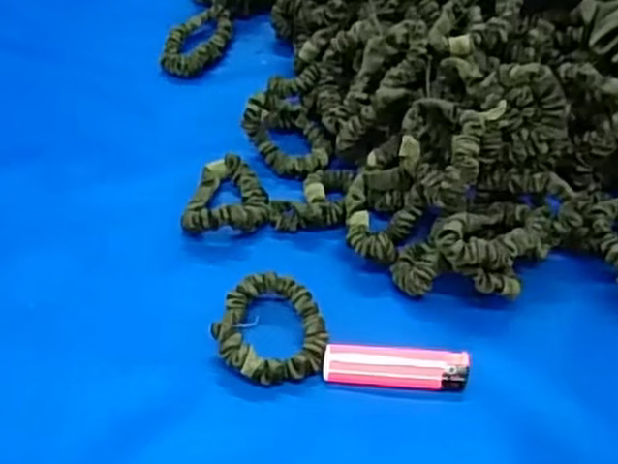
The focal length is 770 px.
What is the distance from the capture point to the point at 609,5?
531 millimetres

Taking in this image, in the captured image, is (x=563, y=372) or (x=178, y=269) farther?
(x=178, y=269)

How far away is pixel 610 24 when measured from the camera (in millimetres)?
528

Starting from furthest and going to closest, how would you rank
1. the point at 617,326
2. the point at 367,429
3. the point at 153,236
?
1. the point at 153,236
2. the point at 617,326
3. the point at 367,429

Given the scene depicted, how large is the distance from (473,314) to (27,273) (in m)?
0.28

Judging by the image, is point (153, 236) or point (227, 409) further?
point (153, 236)

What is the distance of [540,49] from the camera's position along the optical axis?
0.57m

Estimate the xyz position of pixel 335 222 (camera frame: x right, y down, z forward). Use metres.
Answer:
(0.018, -0.006, 0.511)

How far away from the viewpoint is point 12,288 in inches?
19.18

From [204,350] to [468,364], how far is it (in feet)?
0.50

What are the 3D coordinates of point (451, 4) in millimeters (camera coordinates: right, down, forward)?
(101, -161, 552)

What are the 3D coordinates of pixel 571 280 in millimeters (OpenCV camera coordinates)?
(165, 30, 490)

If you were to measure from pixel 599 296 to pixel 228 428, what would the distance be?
24.1 cm

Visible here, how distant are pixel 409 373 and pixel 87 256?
0.23m

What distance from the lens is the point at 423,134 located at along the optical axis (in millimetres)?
515

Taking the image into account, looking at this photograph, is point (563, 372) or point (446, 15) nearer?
point (563, 372)

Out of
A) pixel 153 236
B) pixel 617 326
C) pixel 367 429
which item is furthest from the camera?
pixel 153 236

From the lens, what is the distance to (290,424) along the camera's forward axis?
42.4cm

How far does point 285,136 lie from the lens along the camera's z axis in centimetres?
58.8

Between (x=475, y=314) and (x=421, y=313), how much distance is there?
3.2cm

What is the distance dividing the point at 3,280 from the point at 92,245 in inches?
2.40

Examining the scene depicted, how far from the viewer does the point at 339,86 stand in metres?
0.56

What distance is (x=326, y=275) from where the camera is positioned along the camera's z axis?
1.651ft
